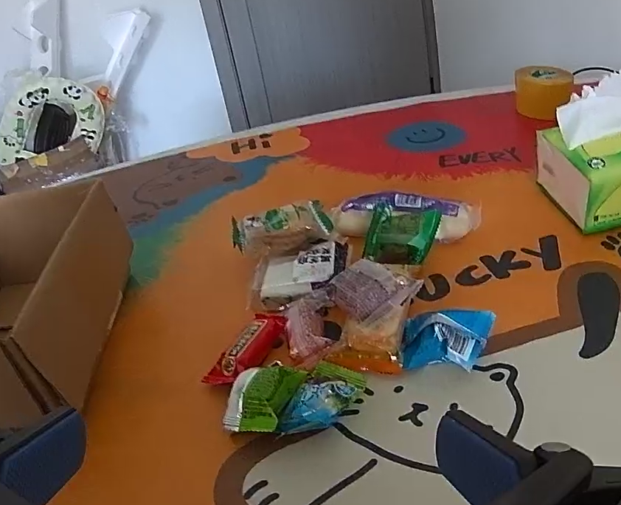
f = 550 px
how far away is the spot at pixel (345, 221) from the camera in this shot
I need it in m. 0.468 m, roughly.
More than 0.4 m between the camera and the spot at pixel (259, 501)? No.
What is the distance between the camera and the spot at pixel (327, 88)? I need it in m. Somewhere near 2.142 m.
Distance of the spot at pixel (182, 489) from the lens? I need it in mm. I'd estimate 300 mm.
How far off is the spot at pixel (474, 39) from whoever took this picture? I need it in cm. That's 171.6 cm.
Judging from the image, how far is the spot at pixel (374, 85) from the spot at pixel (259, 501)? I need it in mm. roughly 2063 mm
